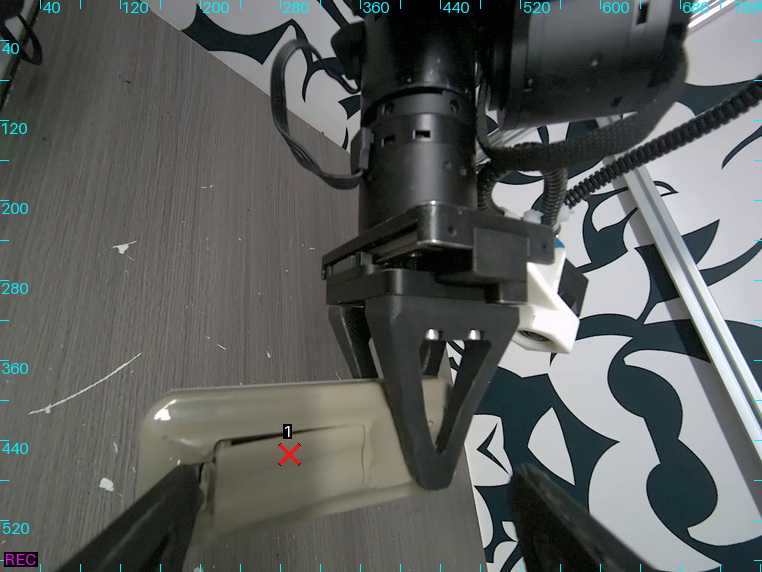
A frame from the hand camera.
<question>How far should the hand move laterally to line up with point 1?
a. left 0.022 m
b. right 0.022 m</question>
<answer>a.</answer>
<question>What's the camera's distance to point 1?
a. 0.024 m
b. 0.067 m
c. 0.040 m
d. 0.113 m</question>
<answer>d.</answer>
